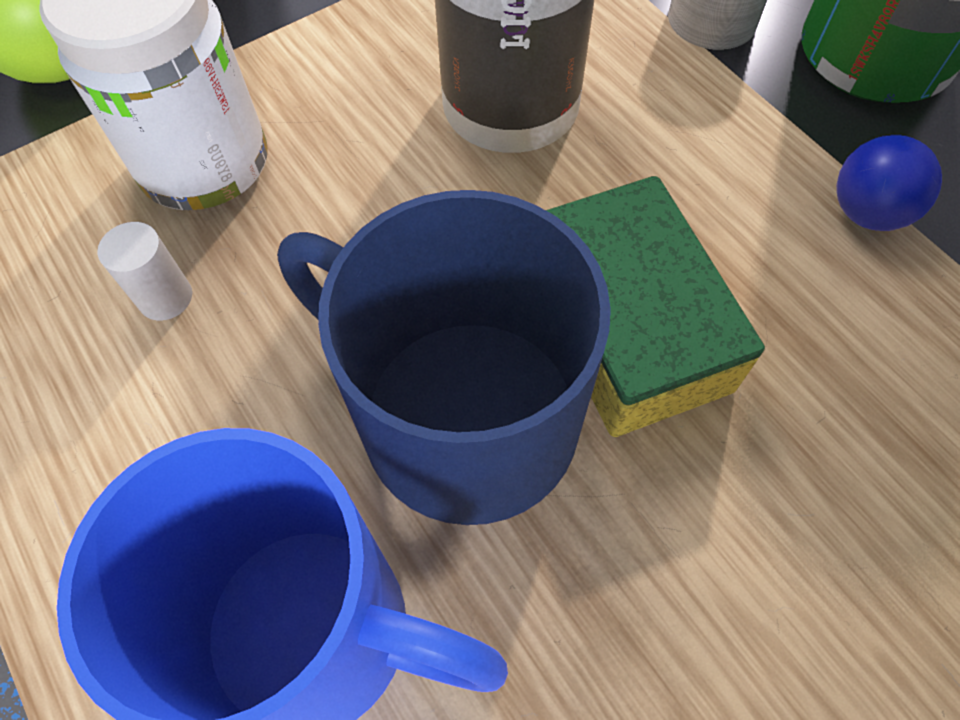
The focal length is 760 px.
1. Give the depth of the mug at pixel [243, 592] relative to the camera. In mm, please.
269
2. Can you tell me which is farther away, the cylinder at pixel [145, 270] or the point at [138, 492]?
cylinder at pixel [145, 270]
3. camera to the sponge at pixel [659, 309] distance pls
In mm, please.
279
4. Looking at this photo, what's the depth of the point at [896, 159] in mm?
308
5. Which has the larger depth value, the point at [133, 166] or the point at [537, 257]?
point at [133, 166]
